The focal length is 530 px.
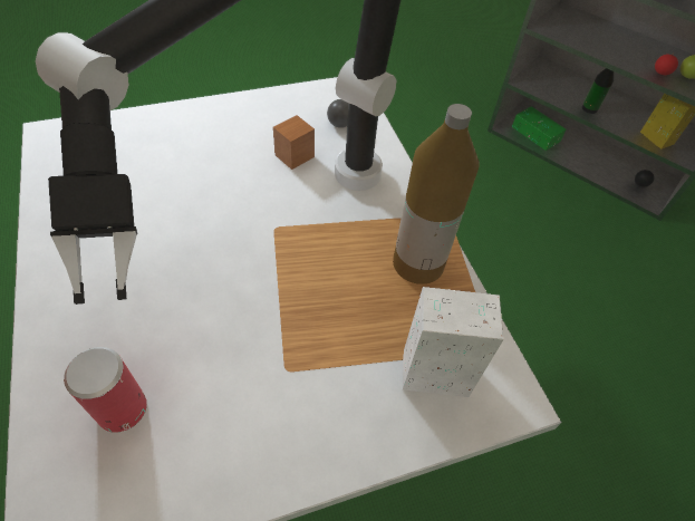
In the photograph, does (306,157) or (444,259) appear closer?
(444,259)

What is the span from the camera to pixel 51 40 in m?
0.60

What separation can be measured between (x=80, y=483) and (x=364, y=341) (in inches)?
16.35

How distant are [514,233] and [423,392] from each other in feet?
4.21

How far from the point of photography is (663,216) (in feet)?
6.43

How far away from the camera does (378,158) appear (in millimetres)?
993

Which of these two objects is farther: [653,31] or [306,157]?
[653,31]

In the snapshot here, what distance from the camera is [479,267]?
1.80 meters

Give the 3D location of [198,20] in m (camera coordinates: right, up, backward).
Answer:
(-0.177, 0.284, -0.622)

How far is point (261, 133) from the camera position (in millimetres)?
1072

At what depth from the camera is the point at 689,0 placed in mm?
1577

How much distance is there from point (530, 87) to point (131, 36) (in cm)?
177.3

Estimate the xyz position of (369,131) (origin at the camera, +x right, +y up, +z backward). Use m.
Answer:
(0.039, 0.222, -0.899)

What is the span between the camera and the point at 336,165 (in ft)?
3.21

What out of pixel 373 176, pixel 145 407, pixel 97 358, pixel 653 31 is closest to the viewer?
pixel 97 358

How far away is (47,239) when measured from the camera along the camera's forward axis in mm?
882

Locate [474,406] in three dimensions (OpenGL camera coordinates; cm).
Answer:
(18.1, -20.7, -74.4)

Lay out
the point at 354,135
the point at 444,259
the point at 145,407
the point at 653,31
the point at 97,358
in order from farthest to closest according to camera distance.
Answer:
1. the point at 653,31
2. the point at 354,135
3. the point at 444,259
4. the point at 145,407
5. the point at 97,358

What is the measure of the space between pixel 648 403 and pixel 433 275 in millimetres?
1080

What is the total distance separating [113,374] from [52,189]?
221 mm

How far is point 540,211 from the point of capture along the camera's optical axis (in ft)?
6.47

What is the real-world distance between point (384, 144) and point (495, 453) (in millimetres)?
897
